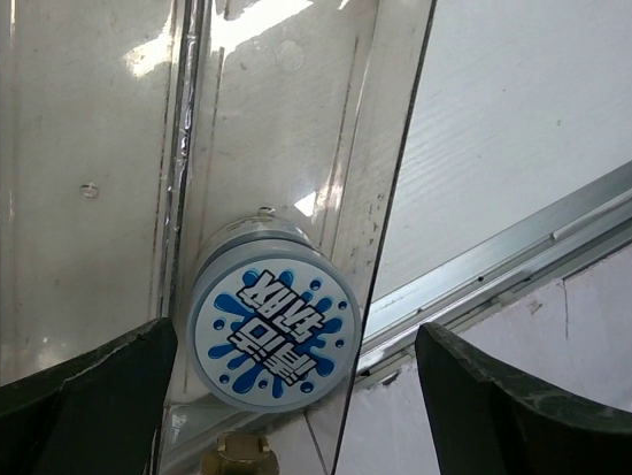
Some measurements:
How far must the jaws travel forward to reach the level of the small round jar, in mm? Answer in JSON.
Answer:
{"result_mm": 11}
